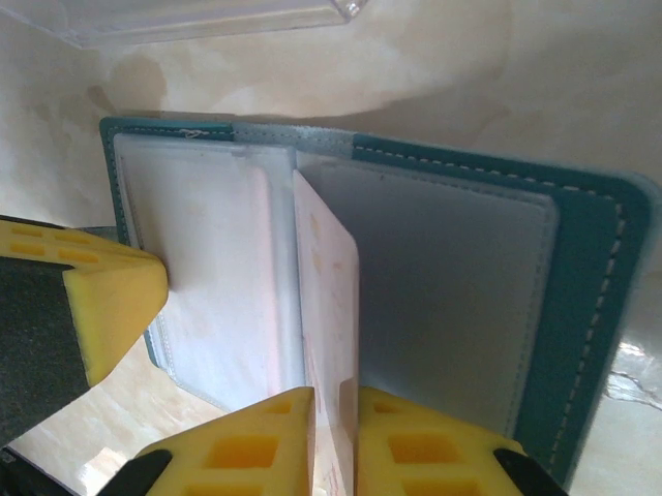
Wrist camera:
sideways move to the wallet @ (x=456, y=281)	Right 28 mm
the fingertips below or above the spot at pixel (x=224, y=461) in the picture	Above
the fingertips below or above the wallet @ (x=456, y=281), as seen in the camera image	Below
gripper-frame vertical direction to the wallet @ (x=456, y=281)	Up
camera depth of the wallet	92 mm
